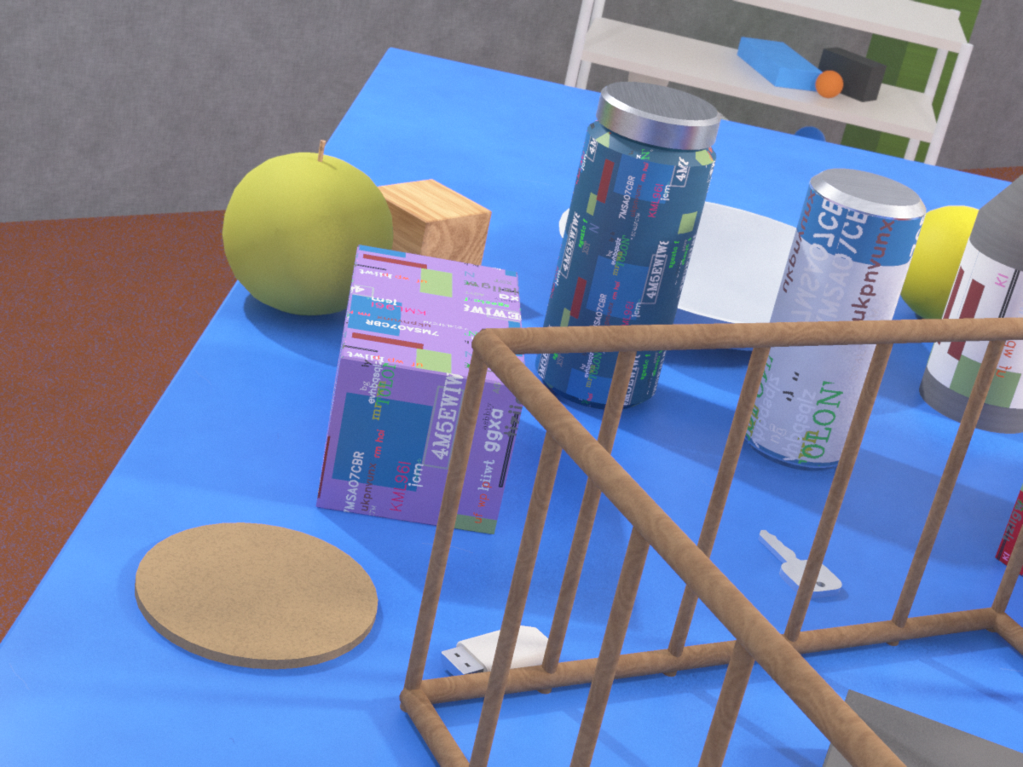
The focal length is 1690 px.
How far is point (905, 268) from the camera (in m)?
0.75
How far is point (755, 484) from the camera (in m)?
0.77
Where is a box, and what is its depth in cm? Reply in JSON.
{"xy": [418, 390], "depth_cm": 65.2}
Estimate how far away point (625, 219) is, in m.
0.76
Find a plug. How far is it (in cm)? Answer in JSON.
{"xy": [483, 650], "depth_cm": 59.5}
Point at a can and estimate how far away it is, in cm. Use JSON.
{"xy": [832, 283], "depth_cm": 74.7}
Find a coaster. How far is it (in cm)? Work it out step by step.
Pixel: (256, 596)
Endpoints: (136, 577), (375, 613)
Apparent span = √((375 - 136)² + (613 - 577)²) = 242 px
Physical span ≈ 8.6 cm
Depth = focal length × physical span / apparent span = 1690 × 8.6 / 242 = 60.1 cm
